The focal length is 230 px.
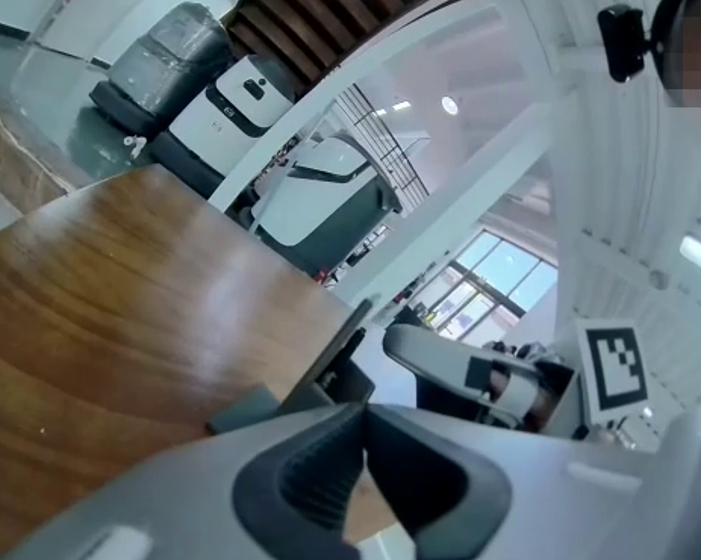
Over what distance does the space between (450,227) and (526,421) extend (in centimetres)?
124.1

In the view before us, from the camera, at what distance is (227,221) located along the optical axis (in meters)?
0.490

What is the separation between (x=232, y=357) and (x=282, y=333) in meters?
0.120

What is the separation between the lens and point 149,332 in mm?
161

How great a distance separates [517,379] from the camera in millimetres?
119

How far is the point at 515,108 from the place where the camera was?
351.9 cm

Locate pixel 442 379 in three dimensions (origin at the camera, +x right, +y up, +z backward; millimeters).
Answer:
(62, -67, -140)

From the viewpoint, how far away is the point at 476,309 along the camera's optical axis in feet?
19.790

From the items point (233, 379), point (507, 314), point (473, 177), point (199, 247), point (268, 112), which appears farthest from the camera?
point (507, 314)

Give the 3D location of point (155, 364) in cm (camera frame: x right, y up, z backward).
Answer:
(-15.9, -6.6, -14.6)

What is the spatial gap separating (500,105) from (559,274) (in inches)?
161.44

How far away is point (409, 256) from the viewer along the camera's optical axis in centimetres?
121.5

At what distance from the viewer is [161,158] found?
1.215 m

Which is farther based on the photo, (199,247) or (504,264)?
(504,264)

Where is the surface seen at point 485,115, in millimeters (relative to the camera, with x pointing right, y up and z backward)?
(3226, 4037, -4402)

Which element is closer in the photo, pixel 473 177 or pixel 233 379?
pixel 233 379

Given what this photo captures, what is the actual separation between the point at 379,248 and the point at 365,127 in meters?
6.163

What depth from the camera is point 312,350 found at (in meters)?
0.374

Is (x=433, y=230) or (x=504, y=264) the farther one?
(x=504, y=264)

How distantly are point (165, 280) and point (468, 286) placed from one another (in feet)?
23.957

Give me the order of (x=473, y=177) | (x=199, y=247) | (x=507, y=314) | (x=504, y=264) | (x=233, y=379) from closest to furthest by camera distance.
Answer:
(x=233, y=379) → (x=199, y=247) → (x=473, y=177) → (x=507, y=314) → (x=504, y=264)

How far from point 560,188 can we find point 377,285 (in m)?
2.015

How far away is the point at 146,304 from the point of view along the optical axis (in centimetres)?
17.6
